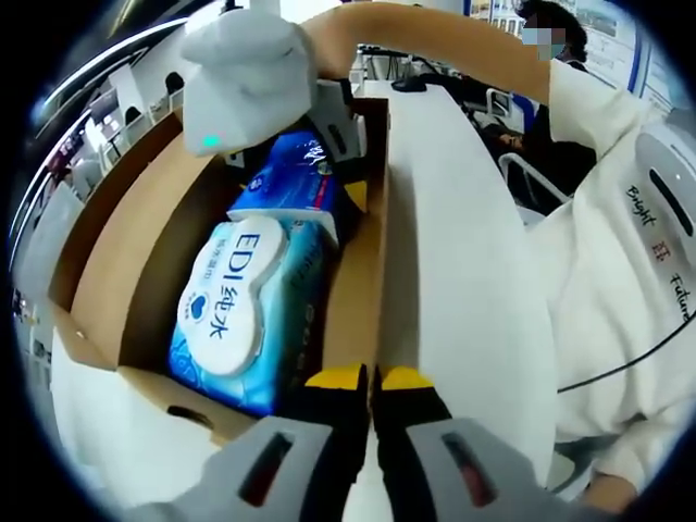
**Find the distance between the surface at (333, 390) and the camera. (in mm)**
The surface at (333, 390) lies at roughly 78 mm from the camera.

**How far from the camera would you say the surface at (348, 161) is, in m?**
The camera sees the surface at (348, 161) at a depth of 0.164 m.

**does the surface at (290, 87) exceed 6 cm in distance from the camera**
yep

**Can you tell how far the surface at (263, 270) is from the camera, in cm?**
Seen from the camera, the surface at (263, 270) lies at a depth of 13.0 cm.

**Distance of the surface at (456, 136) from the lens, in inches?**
Measured from the camera, the surface at (456, 136) is 13.1 in away.

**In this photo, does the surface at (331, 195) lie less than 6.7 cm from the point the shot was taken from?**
nope

